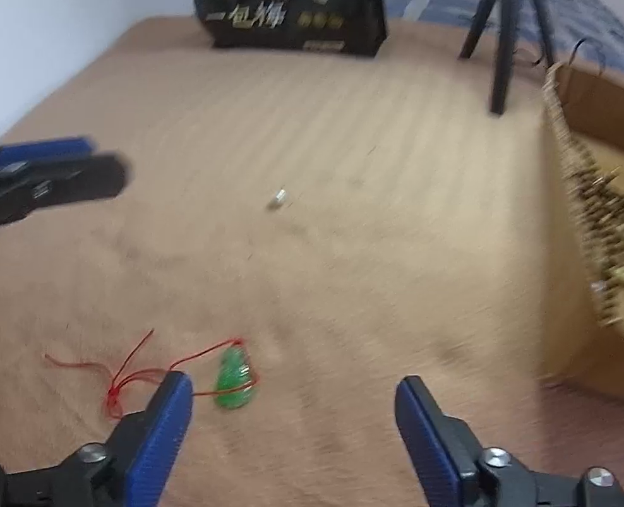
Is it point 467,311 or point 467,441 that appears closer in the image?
point 467,441

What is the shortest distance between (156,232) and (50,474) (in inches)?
7.80

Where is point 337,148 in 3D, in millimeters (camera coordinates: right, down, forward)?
(19, -78, 281)

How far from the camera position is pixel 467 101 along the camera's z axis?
322mm

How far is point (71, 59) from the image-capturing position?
48.6 centimetres

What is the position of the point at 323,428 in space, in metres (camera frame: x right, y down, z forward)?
(0.005, 0.075, 0.156)

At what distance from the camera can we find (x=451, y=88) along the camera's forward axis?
34.0cm

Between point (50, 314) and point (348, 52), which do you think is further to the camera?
point (348, 52)

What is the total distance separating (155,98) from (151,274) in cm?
25.7

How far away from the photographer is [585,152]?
25.4cm

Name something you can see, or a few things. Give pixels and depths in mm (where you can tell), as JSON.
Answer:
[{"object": "earring", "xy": [277, 198], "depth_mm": 247}, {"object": "red cord", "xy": [120, 382]}, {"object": "green pendant", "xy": [234, 378], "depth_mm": 174}]

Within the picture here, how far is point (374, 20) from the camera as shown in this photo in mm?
371

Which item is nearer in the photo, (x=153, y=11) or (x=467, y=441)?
(x=467, y=441)

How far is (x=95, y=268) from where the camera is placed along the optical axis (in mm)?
228

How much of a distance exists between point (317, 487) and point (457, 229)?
161 millimetres

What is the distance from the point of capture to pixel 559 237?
17.2 centimetres

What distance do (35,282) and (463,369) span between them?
0.278 meters

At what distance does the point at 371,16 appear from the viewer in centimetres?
36.1
